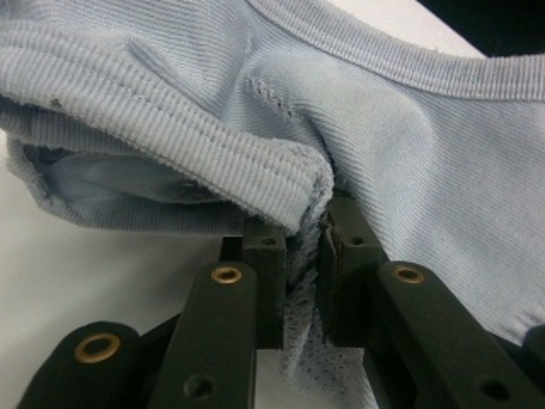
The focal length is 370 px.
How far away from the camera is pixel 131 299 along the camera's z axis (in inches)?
6.25

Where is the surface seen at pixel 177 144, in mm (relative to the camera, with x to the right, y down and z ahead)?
(-21, -13, 81)

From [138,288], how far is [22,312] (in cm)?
4.5

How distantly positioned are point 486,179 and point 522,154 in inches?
0.51

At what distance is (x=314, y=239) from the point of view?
94mm

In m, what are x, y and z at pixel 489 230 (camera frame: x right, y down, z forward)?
(0.069, 0.008, 0.120)

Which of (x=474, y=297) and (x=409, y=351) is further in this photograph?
(x=474, y=297)

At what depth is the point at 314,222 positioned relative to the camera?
0.308 feet

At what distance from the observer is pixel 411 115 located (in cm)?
12.2

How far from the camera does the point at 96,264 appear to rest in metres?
0.161

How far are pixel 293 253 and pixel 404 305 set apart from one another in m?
0.036

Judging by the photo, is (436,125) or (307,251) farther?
(436,125)

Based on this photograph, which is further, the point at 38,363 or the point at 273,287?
the point at 38,363

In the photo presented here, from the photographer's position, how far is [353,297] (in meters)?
0.081

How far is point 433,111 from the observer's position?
127 millimetres

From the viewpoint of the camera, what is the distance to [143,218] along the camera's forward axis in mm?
115

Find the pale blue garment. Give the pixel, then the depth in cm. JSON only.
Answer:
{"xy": [445, 145], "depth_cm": 12.5}

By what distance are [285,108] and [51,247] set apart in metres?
0.125
